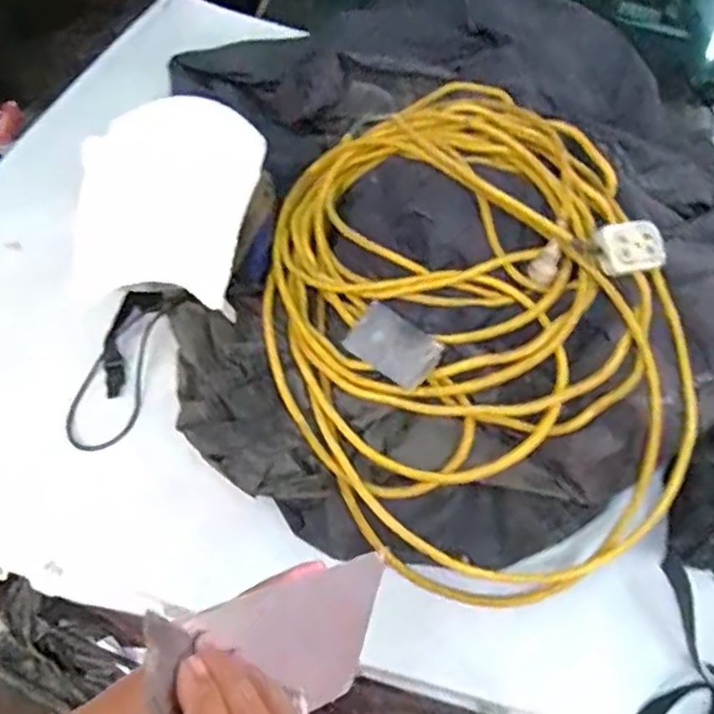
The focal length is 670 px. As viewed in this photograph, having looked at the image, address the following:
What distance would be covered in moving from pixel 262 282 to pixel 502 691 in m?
0.61

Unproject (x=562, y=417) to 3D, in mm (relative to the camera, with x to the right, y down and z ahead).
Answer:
(232, 69, 753)

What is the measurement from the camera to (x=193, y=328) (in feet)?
2.94

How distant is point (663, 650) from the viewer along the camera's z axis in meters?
0.74

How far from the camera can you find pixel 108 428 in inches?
33.33

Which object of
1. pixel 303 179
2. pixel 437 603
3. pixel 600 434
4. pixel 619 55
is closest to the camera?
pixel 600 434

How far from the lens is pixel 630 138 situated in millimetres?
1033

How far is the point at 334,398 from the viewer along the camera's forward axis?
80.6 cm

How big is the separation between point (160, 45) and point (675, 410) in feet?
3.77

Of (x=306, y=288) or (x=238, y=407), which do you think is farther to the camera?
(x=306, y=288)

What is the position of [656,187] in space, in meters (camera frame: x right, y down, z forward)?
(0.409, -0.231, 0.907)

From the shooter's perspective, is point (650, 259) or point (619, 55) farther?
point (619, 55)

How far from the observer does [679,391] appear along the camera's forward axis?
797 millimetres

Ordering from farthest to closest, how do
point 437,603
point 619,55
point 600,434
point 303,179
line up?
point 619,55, point 303,179, point 437,603, point 600,434

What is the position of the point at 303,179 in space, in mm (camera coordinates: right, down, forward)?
(-77, -257, 962)

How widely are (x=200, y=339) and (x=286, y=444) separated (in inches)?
8.65

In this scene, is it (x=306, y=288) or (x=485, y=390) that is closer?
(x=485, y=390)

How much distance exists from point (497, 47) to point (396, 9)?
17.9 centimetres

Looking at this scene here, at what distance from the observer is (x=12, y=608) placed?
3.498 feet

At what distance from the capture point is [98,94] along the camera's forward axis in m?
1.29

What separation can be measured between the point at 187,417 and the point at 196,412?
0.01 meters

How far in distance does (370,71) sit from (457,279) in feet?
1.46

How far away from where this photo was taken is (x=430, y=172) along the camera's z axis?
868 mm
